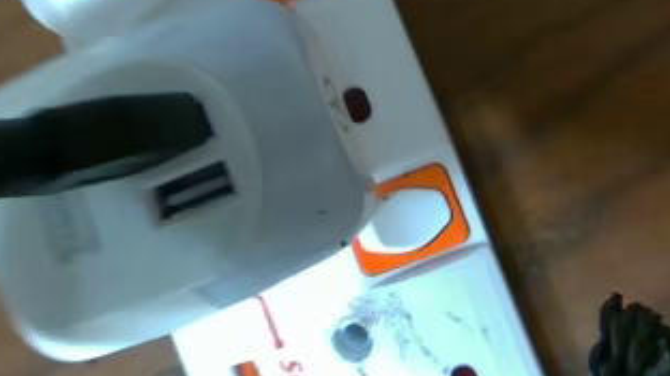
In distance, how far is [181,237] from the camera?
0.103m

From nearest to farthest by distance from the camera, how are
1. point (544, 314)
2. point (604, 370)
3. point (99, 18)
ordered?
point (604, 370) → point (99, 18) → point (544, 314)

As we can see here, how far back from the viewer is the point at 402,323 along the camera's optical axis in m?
0.135

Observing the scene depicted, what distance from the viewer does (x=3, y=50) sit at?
16.9 centimetres

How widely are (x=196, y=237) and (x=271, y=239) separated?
0.011m

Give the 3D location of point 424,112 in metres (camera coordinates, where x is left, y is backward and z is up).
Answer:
(-0.016, -0.135, 0.014)

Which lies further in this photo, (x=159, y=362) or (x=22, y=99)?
(x=159, y=362)

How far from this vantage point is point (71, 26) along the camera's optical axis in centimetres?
13.4

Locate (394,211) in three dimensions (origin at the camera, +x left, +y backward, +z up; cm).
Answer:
(-1.0, -13.3, -0.4)

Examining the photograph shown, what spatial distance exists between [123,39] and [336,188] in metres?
0.041

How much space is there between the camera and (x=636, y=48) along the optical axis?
0.479ft

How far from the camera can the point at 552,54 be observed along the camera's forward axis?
0.148 metres

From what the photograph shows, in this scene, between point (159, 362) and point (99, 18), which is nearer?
point (99, 18)

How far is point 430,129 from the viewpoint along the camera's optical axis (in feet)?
0.444

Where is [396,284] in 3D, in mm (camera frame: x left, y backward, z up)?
(-11, -134, -18)

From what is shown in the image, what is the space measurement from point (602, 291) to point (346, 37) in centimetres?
7.4

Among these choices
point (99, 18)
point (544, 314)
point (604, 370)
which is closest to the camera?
point (604, 370)

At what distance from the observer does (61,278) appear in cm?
10.8

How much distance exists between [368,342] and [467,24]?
2.69 inches

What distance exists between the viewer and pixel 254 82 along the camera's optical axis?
0.100 meters

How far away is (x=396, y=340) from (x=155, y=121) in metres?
0.070

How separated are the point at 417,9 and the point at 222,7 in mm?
58
